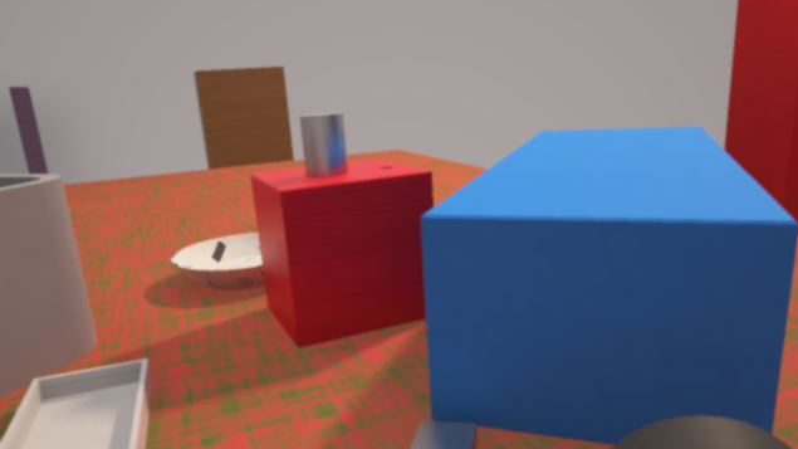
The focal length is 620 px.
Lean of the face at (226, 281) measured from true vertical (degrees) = 44
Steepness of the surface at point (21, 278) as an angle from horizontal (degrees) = 90
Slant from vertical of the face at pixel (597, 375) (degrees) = 0
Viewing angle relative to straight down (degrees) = 77
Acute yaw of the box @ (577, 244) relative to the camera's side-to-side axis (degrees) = 70
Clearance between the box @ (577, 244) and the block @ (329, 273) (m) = 0.024
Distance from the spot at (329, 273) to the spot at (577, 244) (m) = 0.119
